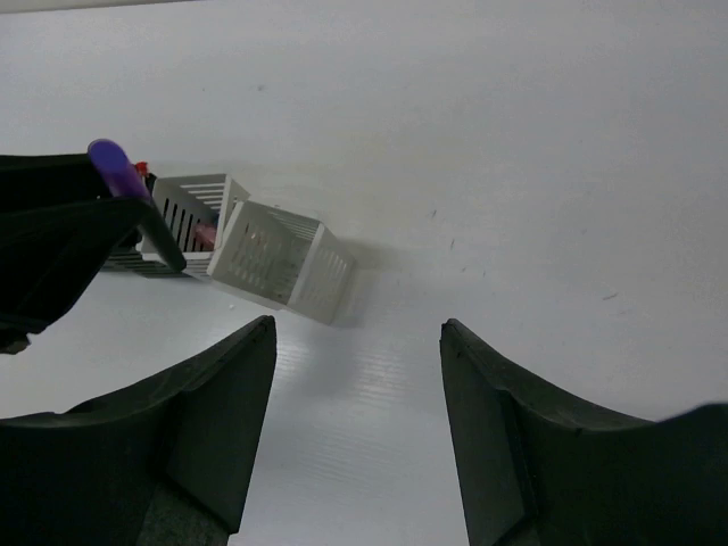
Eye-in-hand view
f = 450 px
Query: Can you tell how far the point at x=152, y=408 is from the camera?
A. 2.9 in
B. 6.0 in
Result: A
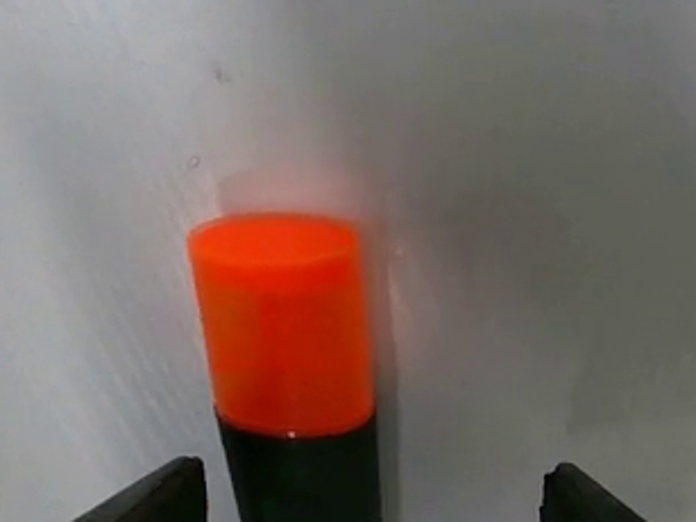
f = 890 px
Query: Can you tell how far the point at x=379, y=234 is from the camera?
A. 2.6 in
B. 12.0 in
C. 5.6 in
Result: C
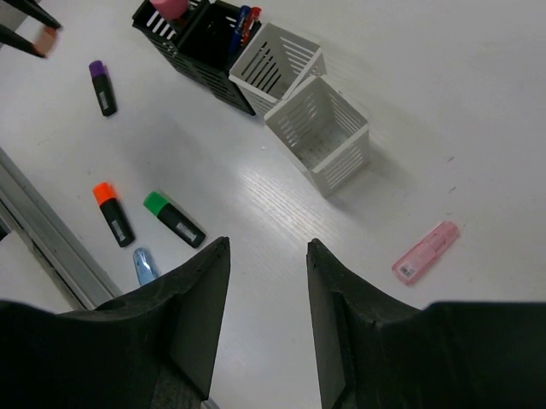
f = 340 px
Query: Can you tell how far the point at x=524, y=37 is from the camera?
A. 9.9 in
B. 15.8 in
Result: B
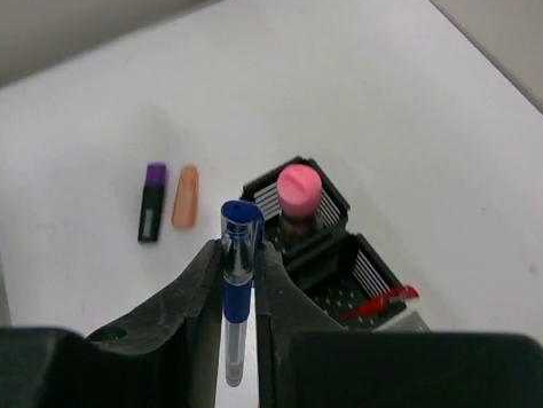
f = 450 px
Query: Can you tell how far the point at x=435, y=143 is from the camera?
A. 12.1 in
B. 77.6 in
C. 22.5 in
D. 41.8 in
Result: C
